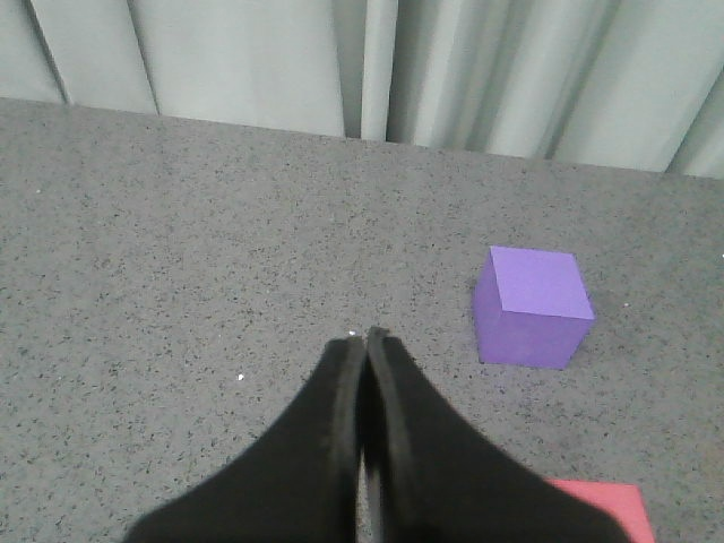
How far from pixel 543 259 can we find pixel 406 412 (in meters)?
0.34

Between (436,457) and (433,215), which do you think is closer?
(436,457)

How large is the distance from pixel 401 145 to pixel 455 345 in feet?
0.83

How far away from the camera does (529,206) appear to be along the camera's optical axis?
535 mm

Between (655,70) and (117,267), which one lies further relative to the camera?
(655,70)

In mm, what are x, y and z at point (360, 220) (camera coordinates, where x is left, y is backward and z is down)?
(2, -500, -26)

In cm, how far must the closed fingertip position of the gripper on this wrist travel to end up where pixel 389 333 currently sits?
29.9

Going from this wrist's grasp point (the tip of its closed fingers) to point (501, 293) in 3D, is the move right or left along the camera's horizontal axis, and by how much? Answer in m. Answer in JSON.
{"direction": "right", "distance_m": 0.093}

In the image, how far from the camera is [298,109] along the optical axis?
573mm

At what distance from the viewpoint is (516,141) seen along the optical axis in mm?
589

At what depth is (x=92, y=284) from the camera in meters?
0.42

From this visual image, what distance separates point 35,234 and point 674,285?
52.8cm

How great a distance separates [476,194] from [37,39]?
0.45 metres

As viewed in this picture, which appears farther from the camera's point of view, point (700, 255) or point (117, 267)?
point (700, 255)

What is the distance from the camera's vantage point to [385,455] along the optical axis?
8.2 cm

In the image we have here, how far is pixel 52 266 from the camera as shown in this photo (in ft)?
1.41

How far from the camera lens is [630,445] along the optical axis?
0.37m

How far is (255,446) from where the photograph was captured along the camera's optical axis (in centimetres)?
7.3

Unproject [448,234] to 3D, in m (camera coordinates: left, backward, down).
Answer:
(-0.076, -0.496, -0.012)

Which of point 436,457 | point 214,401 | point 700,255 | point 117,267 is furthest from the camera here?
point 700,255

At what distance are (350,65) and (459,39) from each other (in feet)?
0.36

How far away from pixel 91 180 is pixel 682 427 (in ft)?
1.66

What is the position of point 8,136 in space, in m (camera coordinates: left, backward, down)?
(0.334, -0.531, -0.106)

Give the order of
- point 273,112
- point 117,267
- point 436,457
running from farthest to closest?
point 273,112
point 117,267
point 436,457

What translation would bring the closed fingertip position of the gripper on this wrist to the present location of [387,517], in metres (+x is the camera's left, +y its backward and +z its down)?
(-0.004, 0.037, 0.005)

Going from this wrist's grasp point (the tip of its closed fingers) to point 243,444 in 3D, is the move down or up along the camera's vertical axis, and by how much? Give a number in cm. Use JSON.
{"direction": "down", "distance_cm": 8.7}

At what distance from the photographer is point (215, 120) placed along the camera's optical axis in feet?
1.94
